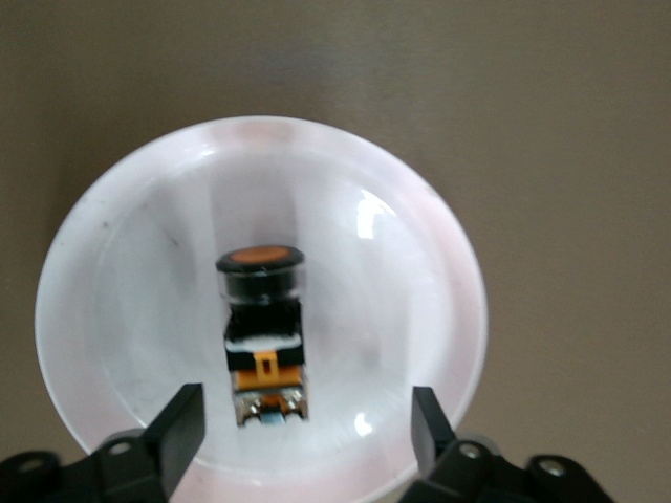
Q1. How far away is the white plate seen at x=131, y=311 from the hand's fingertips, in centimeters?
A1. Approx. 8.7 centimeters.

